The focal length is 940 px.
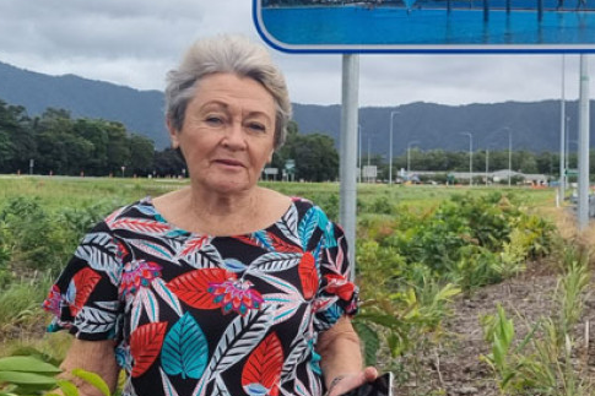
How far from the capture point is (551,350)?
4873mm

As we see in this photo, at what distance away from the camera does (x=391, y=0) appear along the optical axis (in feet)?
16.6

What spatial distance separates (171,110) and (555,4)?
3.40 metres

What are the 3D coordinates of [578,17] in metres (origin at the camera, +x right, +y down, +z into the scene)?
(1.56, -1.00, 5.05)

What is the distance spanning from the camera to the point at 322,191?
1549 cm

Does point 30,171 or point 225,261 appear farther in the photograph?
point 30,171

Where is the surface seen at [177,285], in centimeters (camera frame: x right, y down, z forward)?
(-25, 18, 205)

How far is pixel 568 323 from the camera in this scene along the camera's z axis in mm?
6214

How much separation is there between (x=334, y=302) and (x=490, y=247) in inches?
416

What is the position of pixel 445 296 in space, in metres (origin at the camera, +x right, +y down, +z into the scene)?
(0.86, 0.57, 5.44)

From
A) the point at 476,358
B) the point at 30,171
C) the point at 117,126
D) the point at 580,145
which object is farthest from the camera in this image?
the point at 117,126

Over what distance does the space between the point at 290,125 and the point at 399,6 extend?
2.89 meters

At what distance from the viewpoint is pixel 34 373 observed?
1697 millimetres

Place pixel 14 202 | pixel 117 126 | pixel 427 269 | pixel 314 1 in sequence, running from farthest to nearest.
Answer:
pixel 117 126, pixel 14 202, pixel 427 269, pixel 314 1

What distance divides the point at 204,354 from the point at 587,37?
3706mm

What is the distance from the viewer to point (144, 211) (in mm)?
2171

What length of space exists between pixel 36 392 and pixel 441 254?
9.86 metres

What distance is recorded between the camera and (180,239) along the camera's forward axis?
2.10 metres

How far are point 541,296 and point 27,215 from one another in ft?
19.7

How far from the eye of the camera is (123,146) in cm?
2211

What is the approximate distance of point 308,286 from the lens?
2094 millimetres

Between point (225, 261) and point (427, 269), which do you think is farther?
point (427, 269)

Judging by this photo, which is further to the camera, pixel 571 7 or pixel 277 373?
pixel 571 7
